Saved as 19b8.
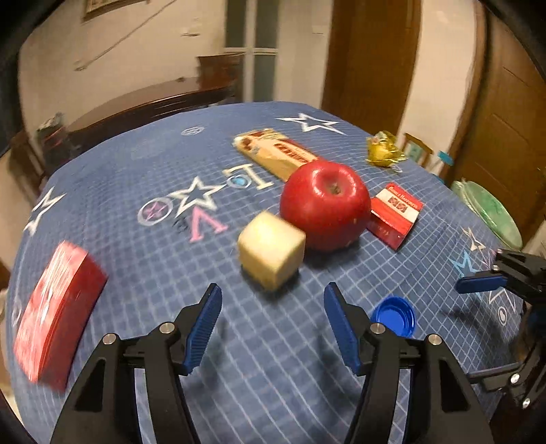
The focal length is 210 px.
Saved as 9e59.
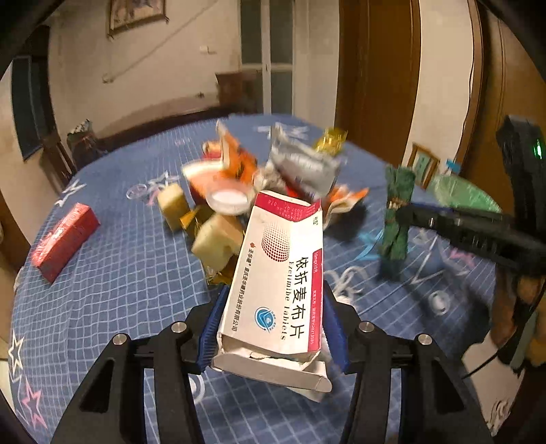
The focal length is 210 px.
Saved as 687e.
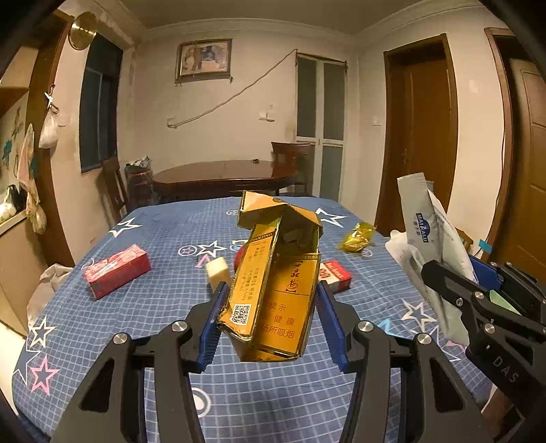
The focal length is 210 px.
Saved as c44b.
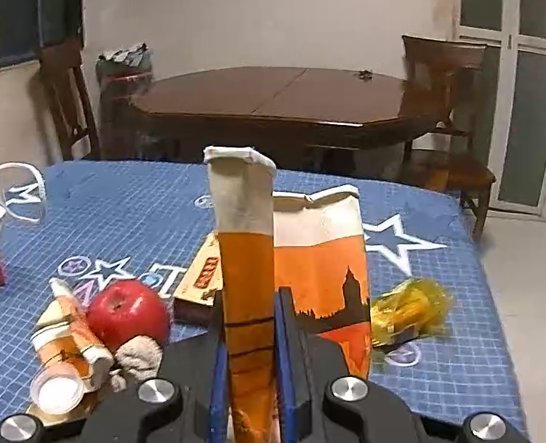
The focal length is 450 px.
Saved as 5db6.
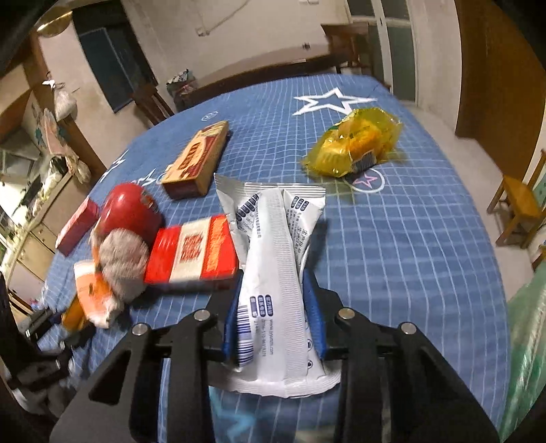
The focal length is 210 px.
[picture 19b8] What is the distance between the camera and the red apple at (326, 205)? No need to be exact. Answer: 6 inches
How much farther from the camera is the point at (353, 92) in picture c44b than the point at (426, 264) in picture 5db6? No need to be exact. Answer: 55 inches
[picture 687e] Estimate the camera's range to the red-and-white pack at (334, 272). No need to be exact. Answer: 13 inches
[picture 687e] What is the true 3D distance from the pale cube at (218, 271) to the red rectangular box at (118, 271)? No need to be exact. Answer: 7 inches
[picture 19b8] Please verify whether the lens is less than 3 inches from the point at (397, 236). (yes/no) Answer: No
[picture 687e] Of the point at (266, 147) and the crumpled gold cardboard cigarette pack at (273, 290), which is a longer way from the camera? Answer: The point at (266, 147)
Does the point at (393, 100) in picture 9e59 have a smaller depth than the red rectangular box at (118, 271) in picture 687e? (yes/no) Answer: No
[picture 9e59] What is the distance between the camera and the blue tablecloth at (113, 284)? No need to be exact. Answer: 6 inches
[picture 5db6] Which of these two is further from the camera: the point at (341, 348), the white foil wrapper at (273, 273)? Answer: The white foil wrapper at (273, 273)
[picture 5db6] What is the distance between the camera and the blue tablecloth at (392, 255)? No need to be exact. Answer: 5 inches
